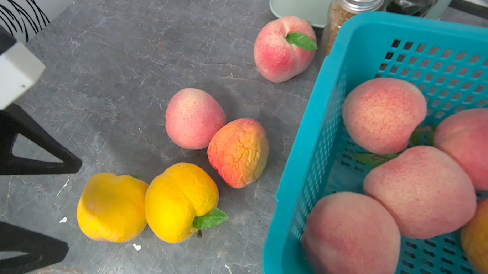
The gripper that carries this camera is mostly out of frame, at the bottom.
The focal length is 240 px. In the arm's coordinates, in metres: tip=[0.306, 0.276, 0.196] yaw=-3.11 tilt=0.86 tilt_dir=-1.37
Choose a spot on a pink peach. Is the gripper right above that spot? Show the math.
Pink peach: at (282, 60)
Where the gripper would land: (253, 245)
Gap right in the image ≈ 0.047 m
Gap up in the image ≈ 0.195 m
Image right, in the arm's axes = (cos(yaw), sin(yaw)) = (cos(-3.11), sin(-3.11)) = (-1.000, -0.032)
Image up, in the arm's axes = (-sin(yaw), cos(yaw)) = (0.032, -1.000)
Move = gap right × image right + gap up × image up = 0.047 × (-1.000, -0.032) + 0.195 × (0.032, -1.000) = (-0.041, -0.197) m
New position = tip + move = (0.306, 0.276) + (-0.041, -0.197) = (0.265, 0.079) m
Distance to move = √((-0.041)² + (-0.197)²) = 0.201 m
Lined up (within 0.02 m)? 0.201 ≥ 0.02, so no
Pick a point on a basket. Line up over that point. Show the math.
Basket: at (470, 67)
Where the gripper would land: (253, 245)
Gap right in the image ≈ 0.211 m
Gap up in the image ≈ 0.145 m
Image right, in the arm's axes = (cos(yaw), sin(yaw)) = (cos(-3.11), sin(-3.11)) = (-1.000, -0.032)
Image up, in the arm's axes = (-sin(yaw), cos(yaw)) = (0.032, -1.000)
Move = gap right × image right + gap up × image up = 0.211 × (-1.000, -0.032) + 0.145 × (0.032, -1.000) = (-0.206, -0.152) m
New position = tip + move = (0.306, 0.276) + (-0.206, -0.152) = (0.100, 0.124) m
Distance to move = √((-0.206)² + (-0.152)²) = 0.256 m
Lined up before the move (within 0.02 m)? 0.256 ≥ 0.02, so no
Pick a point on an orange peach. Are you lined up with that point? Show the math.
Orange peach: at (237, 147)
Where the gripper would land: (253, 245)
Gap right in the image ≈ -0.009 m
Gap up in the image ≈ 0.089 m
Image right, in the arm's axes = (cos(yaw), sin(yaw)) = (cos(-3.11), sin(-3.11)) = (-1.000, -0.032)
Image up, in the arm's axes = (-sin(yaw), cos(yaw)) = (0.032, -1.000)
Move = gap right × image right + gap up × image up = -0.009 × (-1.000, -0.032) + 0.089 × (0.032, -1.000) = (0.012, -0.089) m
New position = tip + move = (0.306, 0.276) + (0.012, -0.089) = (0.318, 0.187) m
Distance to move = √(0.012² + (-0.089)²) = 0.090 m
Lined up (within 0.02 m)? 0.090 ≥ 0.02, so no
